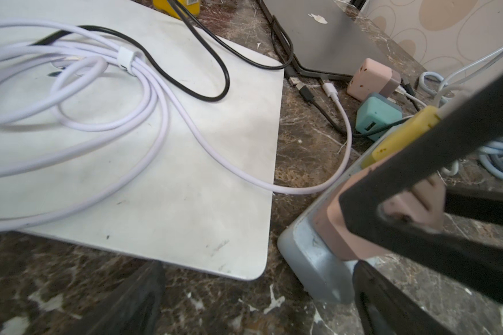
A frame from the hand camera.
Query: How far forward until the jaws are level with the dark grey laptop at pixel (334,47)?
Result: 279 mm in the pointing direction.
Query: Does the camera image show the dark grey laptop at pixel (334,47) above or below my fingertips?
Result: In the camera image, the dark grey laptop at pixel (334,47) is above the fingertips.
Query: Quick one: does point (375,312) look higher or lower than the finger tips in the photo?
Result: In the photo, point (375,312) appears lower than the finger tips.
